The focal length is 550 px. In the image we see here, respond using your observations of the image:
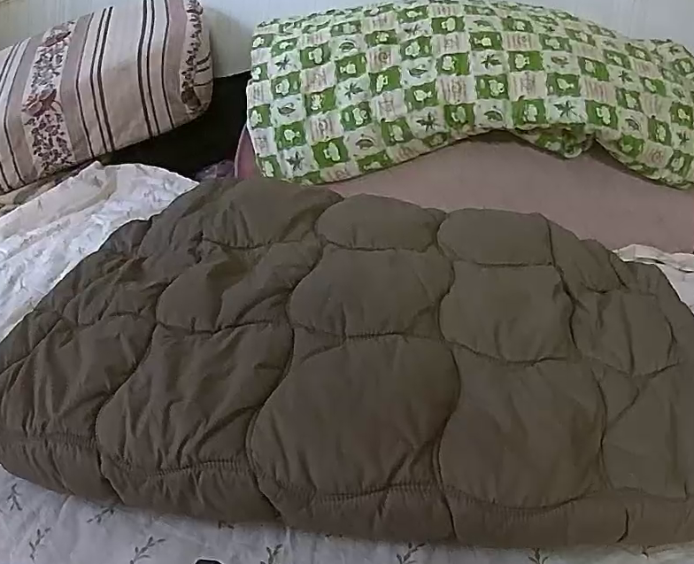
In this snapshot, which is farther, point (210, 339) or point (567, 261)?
point (567, 261)

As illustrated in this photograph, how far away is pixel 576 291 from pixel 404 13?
551mm

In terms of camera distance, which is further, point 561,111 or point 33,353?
point 561,111

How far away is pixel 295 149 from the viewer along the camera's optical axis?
75.0cm

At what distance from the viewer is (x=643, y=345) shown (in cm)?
34.3

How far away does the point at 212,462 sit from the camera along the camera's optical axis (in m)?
0.270

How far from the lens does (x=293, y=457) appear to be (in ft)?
0.875

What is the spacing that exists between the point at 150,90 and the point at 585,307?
726 millimetres

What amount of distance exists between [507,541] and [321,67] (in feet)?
2.221

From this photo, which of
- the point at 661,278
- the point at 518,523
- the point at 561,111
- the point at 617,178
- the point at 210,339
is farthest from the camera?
the point at 617,178

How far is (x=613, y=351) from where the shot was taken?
0.336m

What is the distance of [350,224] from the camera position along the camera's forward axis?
1.407 feet

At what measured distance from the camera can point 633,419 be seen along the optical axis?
0.291 m

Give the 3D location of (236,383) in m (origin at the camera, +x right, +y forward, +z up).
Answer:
(-0.062, 0.297, -0.054)

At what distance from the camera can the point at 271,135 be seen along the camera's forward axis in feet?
2.487

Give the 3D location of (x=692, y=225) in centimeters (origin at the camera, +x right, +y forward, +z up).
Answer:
(52.3, 72.5, 11.4)

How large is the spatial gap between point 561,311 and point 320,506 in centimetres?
21.0

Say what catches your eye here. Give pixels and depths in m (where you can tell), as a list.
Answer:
- striped floral bolster (25, 109)
- green checked quilt (485, 91): 0.672 m
